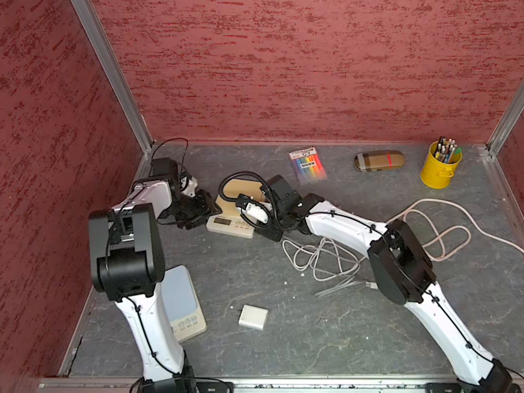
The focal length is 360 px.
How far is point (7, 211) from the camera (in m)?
0.687
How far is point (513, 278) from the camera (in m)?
0.943
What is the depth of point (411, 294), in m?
0.630
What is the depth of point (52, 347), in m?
0.816
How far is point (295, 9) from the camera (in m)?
0.898
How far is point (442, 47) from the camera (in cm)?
98.6
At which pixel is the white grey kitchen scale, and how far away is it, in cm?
(187, 308), 86.8 cm
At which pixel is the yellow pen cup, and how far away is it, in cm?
(437, 173), 107.1 cm
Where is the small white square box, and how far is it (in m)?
(252, 316), 0.854 m
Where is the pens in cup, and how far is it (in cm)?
(447, 147), 98.6 cm
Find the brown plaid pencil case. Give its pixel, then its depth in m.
(364, 161), 1.147 m
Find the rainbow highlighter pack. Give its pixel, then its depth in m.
(308, 164), 1.151 m
